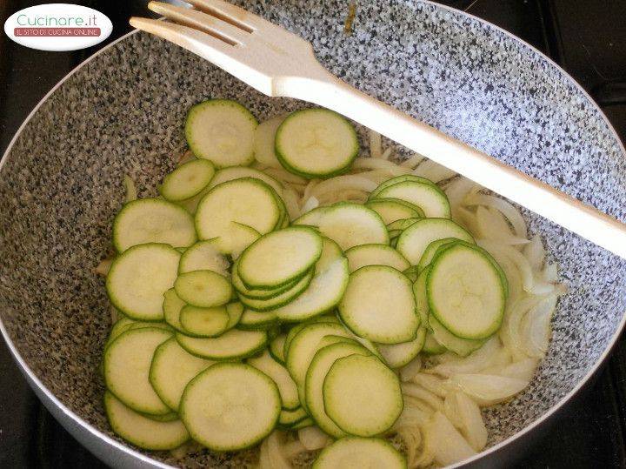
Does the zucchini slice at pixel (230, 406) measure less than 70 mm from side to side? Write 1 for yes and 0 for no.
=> 1
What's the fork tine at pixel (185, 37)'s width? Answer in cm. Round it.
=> Around 1 cm
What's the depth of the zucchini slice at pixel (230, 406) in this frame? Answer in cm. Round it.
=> Around 44 cm
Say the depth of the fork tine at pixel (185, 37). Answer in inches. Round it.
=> Around 18 in
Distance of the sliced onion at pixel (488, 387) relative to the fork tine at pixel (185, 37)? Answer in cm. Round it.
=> Around 20 cm
